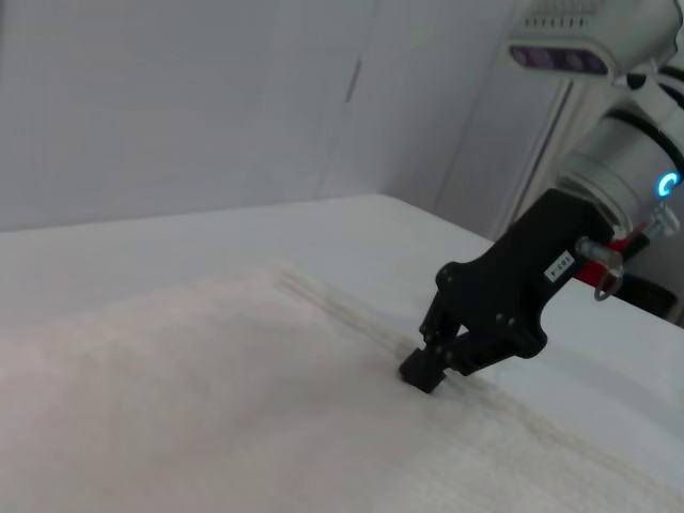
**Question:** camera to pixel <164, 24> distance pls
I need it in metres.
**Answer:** 0.478 meters.

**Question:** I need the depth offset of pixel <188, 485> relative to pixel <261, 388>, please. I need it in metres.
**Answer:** -0.086 meters.

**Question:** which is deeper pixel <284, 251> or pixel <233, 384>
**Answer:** Pixel <284, 251>.

